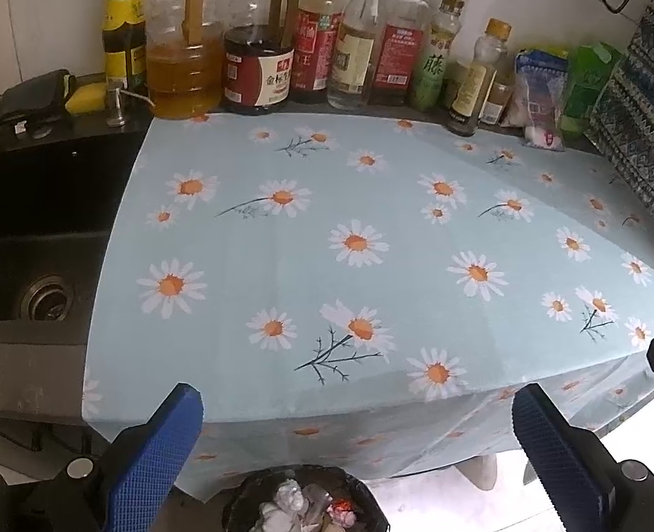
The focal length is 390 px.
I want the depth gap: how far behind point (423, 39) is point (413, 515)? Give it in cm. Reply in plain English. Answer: Relative to point (423, 39), point (413, 515) is further back by 42.9 cm.
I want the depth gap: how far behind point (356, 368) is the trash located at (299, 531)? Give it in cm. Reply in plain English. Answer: Relative to point (356, 368), the trash located at (299, 531) is further back by 22.2 cm.
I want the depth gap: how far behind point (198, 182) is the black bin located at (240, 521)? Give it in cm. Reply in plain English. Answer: Relative to point (198, 182), the black bin located at (240, 521) is further back by 7.1 cm.
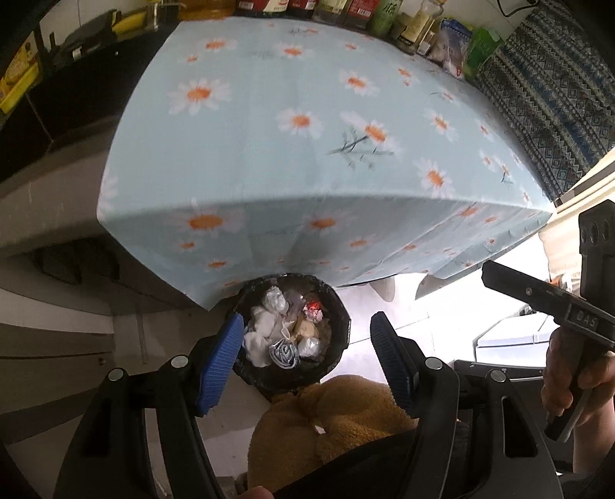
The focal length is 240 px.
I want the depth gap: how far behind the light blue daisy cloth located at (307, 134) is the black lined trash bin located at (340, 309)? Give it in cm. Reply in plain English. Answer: Relative to the light blue daisy cloth located at (307, 134), the black lined trash bin located at (340, 309) is further back by 30.3 cm.
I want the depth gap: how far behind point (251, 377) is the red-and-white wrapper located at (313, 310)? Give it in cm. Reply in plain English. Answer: Relative to point (251, 377), the red-and-white wrapper located at (313, 310) is further back by 11.4 cm.
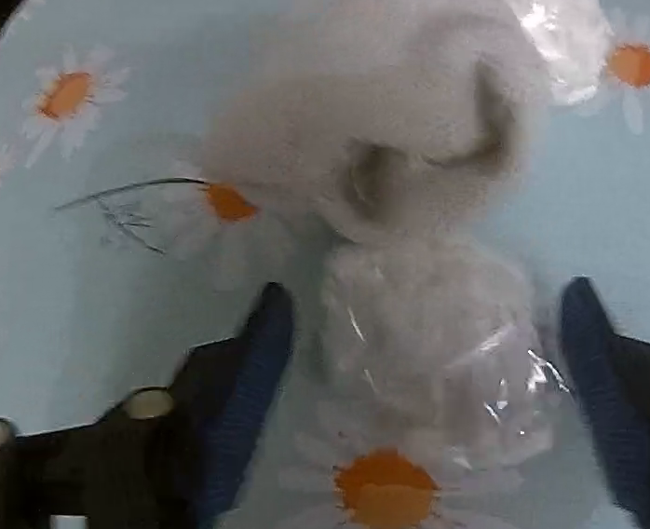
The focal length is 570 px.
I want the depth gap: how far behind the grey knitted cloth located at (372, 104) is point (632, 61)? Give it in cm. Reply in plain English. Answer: Relative to the grey knitted cloth located at (372, 104), point (632, 61) is further back by 6.7 cm.
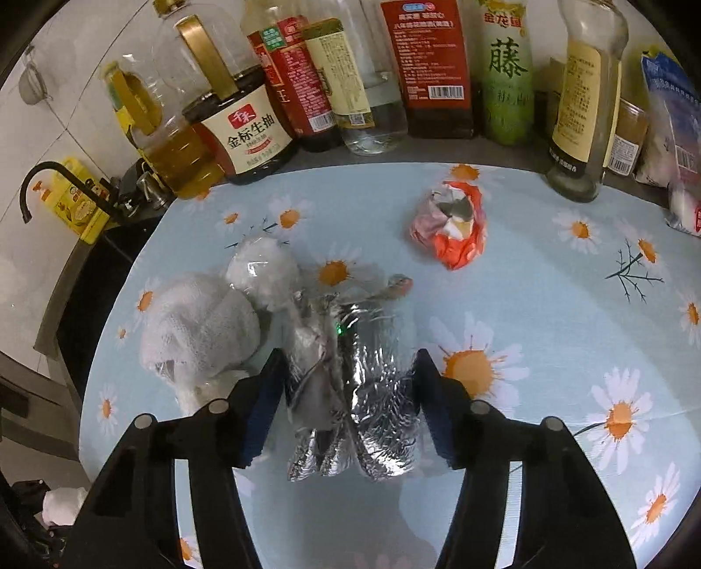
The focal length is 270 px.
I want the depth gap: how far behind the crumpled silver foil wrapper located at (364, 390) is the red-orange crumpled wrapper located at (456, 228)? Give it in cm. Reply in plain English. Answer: Relative to the crumpled silver foil wrapper located at (364, 390), the red-orange crumpled wrapper located at (456, 228) is further back by 3.6 cm.
